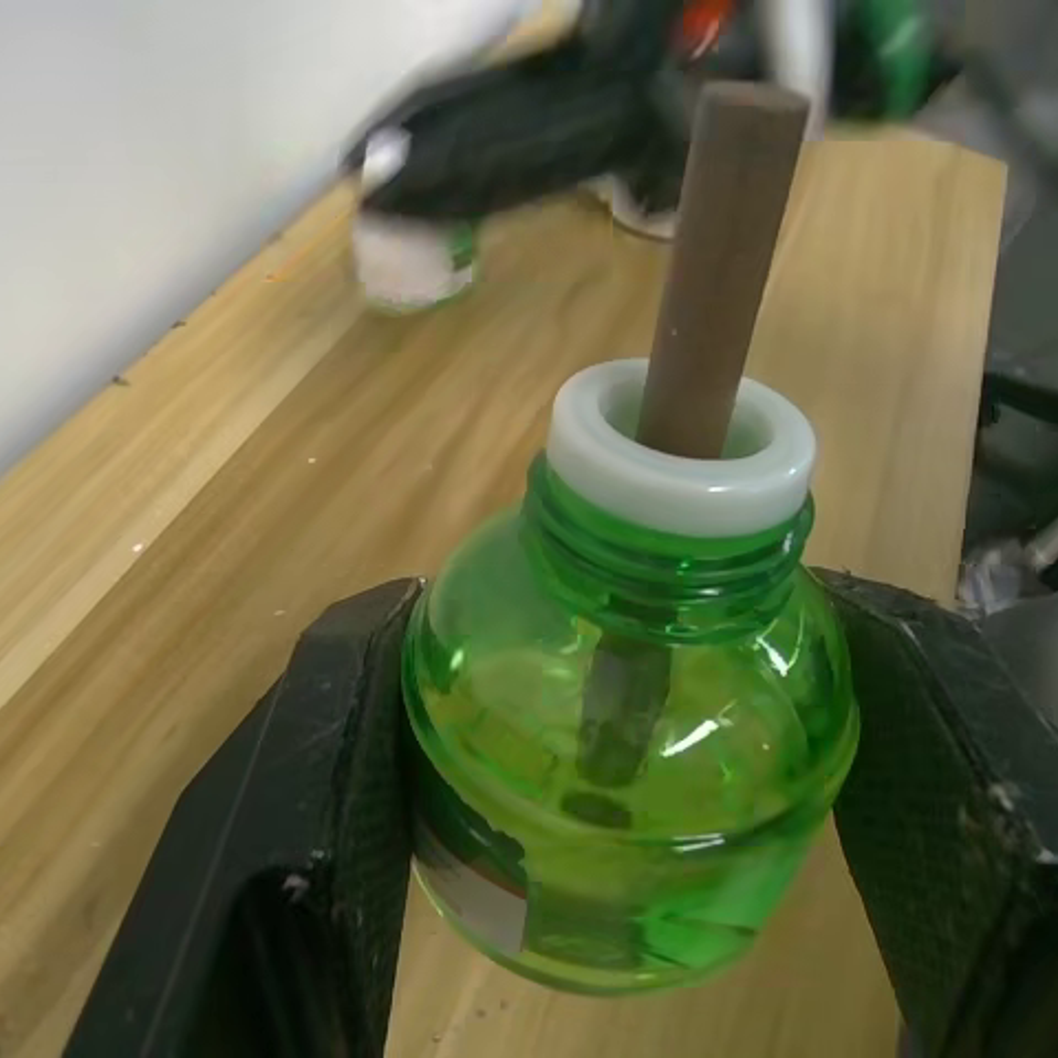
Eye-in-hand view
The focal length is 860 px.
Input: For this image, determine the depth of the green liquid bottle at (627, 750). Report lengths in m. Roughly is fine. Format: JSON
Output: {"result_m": 0.07}
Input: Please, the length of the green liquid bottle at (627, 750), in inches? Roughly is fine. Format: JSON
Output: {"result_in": 2}
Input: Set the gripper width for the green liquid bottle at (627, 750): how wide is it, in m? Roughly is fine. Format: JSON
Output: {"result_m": 0.04}
